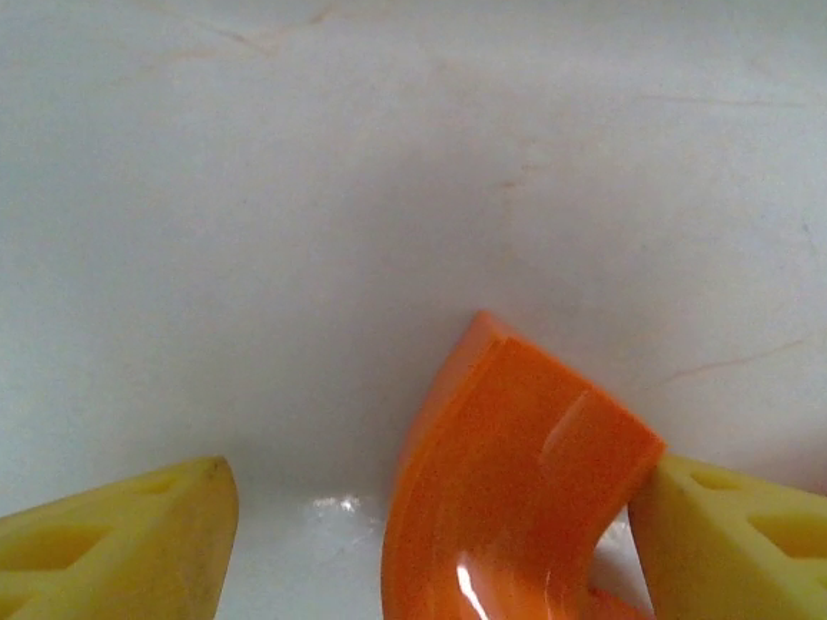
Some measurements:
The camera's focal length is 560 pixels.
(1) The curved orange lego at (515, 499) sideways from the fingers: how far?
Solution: Something like 0.5 inches to the right.
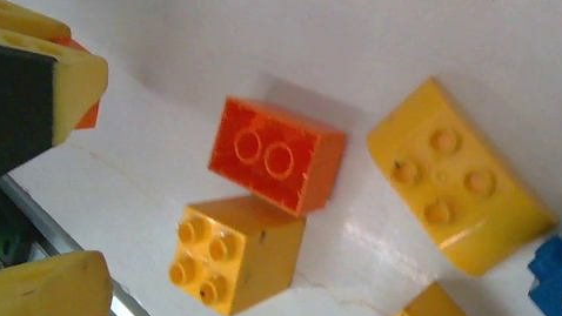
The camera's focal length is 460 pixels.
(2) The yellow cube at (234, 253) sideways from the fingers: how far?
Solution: Something like 1.4 inches to the left.
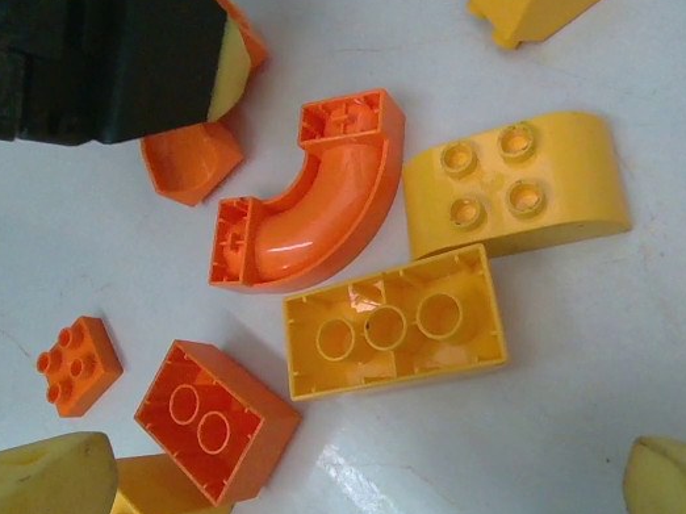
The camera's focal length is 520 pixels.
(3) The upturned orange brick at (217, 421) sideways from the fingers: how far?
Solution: Something like 1.9 inches to the left.
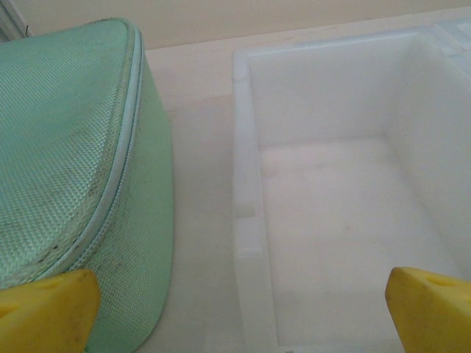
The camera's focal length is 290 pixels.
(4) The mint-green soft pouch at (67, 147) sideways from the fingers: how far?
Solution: Something like 2.8 inches to the left.
